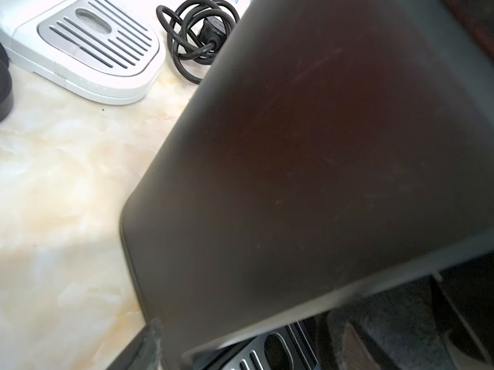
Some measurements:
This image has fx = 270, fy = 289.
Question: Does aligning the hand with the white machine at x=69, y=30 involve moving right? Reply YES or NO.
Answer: NO.

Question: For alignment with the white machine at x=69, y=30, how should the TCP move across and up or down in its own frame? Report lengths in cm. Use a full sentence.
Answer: The alignment correction needed for the white machine at x=69, y=30 in the gripper's frame is 14.3cm left and 9.5cm up.

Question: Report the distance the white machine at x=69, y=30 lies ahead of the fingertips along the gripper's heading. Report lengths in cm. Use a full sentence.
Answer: Along the tool axis, the white machine at x=69, y=30 sits beyond the tool tip by 17.4cm.

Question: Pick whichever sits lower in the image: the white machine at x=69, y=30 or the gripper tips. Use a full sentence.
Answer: In the image, the gripper tips appear lower than the white machine at x=69, y=30.

